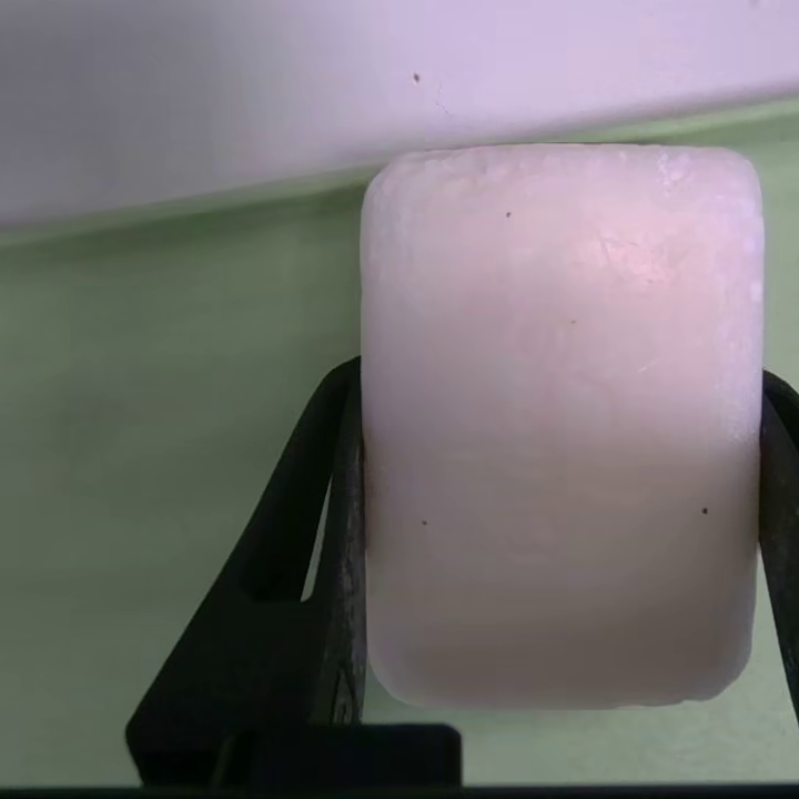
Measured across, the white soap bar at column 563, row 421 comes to 2.5 inches.
